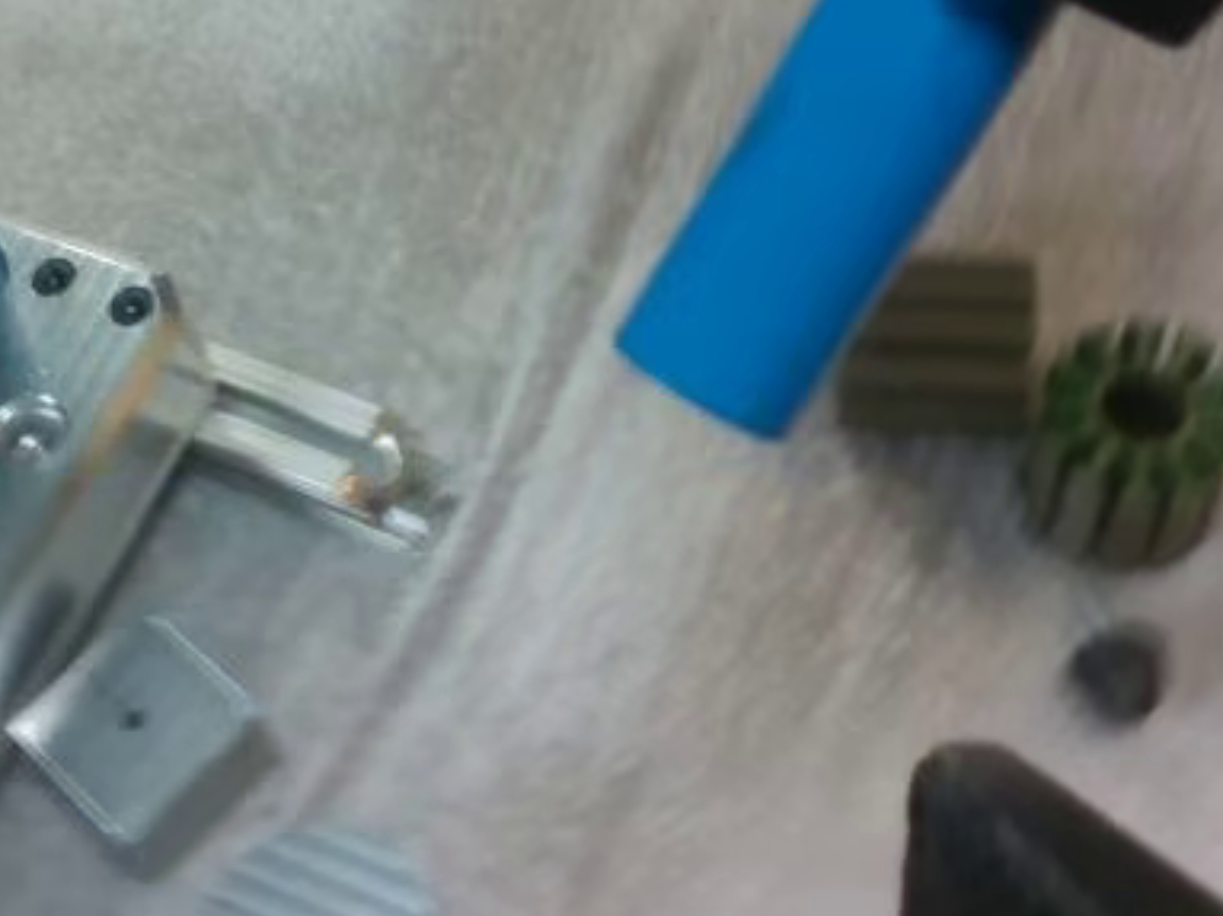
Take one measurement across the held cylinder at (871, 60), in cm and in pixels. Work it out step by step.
Real size ≈ 1.8 cm
Edges: (806, 23), (985, 127)
Size in pixels = √((985 - 806)² + (127 - 23)²) = 207 px
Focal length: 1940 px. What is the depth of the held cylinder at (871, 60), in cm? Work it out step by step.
Distance from the camera = focal length · real size / size in pixels = 1940 · 1.8 / 207 = 16.9 cm
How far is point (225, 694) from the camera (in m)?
0.42
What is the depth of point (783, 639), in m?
0.43
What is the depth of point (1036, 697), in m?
0.41
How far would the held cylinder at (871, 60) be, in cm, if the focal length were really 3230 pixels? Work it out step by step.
Distance from the camera = focal length · real size / size in pixels = 3230 · 1.8 / 207 = 28.1 cm
